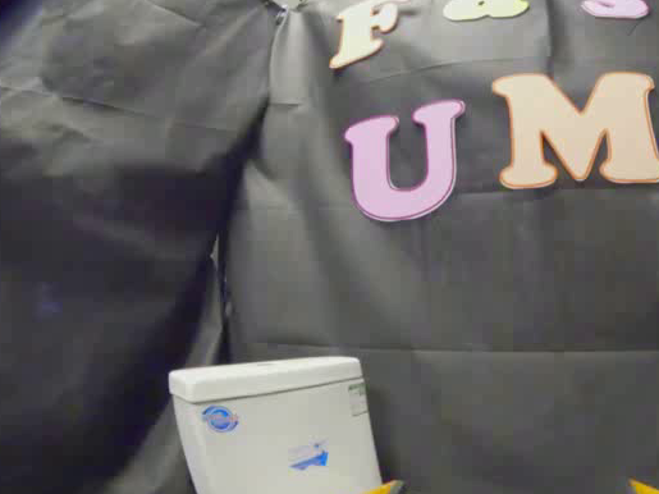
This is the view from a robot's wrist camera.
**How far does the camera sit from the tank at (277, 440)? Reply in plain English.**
The depth is 55.1 centimetres.

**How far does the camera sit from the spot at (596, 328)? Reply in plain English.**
The depth is 66.3 centimetres.

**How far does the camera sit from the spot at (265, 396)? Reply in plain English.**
The depth is 56.9 centimetres.

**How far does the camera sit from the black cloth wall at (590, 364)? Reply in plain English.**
The depth is 65.5 centimetres.

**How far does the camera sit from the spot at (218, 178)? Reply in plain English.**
The depth is 107.3 centimetres.

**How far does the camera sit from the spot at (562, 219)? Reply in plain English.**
The depth is 72.2 centimetres.

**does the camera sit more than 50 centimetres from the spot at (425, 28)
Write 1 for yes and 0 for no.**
1

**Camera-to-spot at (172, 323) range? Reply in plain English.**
The spot at (172, 323) sits about 94.0 centimetres away.

